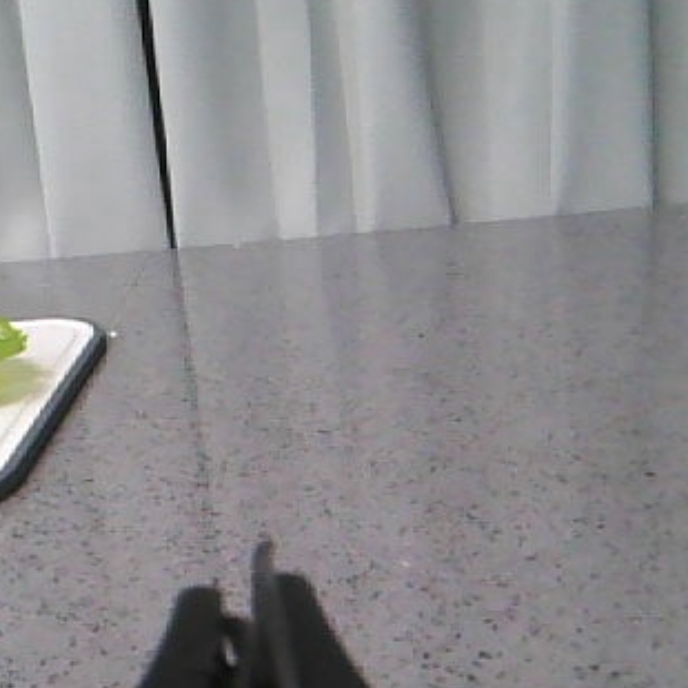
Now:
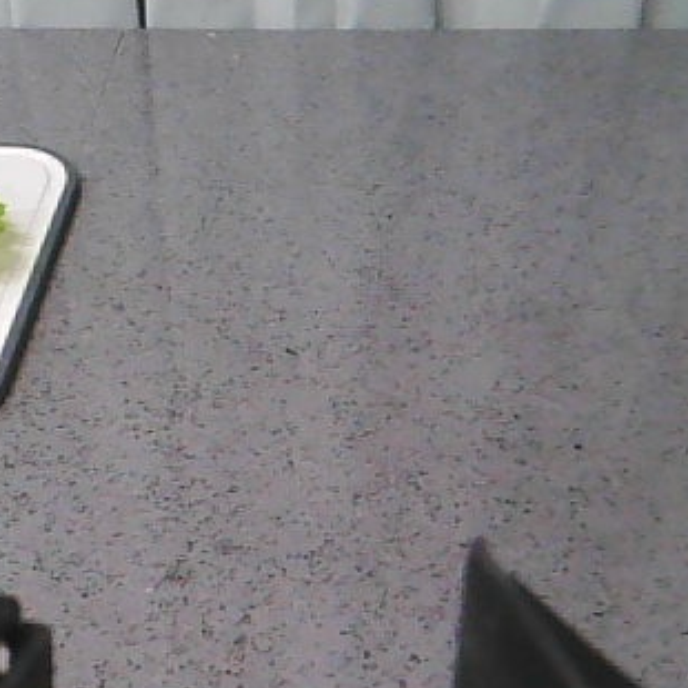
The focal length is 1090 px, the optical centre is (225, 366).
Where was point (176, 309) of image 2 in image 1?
[202, 413]
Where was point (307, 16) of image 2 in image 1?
[329, 226]
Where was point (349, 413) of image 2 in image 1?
[389, 469]
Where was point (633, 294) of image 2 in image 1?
[687, 365]
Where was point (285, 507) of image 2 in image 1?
[322, 543]
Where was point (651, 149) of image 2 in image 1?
[683, 274]
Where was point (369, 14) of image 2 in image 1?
[387, 217]
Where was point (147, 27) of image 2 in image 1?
[178, 247]
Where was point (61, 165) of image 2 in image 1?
[88, 326]
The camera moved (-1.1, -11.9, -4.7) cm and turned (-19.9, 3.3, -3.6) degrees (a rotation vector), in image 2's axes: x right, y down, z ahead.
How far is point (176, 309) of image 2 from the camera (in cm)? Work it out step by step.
In image 1: (202, 413)
Lens distortion: small
Without the rotation = (202, 413) rotated by (19.9, -3.3, 3.6) degrees = (145, 20)
Shift in y = 20 - 309 = -289 px
Pixels from centre = 20 - 366 = -346 px
Depth = (focal length * move down - pixels from centre * move ahead) / shift = (1090 * (-11.9) - (-346) * (-4.7)) / (-289) = (-12971 - 1626.2) / (-289) = -14597.2 / (-289) = 50.5 cm
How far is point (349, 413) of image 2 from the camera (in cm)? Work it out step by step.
In image 1: (389, 469)
Lens distortion: small
Without the rotation = (389, 469) rotated by (19.9, -3.3, 3.6) degrees = (333, 93)
Shift in y = 93 - 413 = -320 px
Pixels from centre = 93 - 366 = -273 px
Depth = (focal length * move down - pixels from centre * move ahead) / shift = (1090 * (-11.9) - (-273) * (-4.7)) / (-320) = (-12971 - 1283.1) / (-320) = -14254.1 / (-320) = 44.5 cm
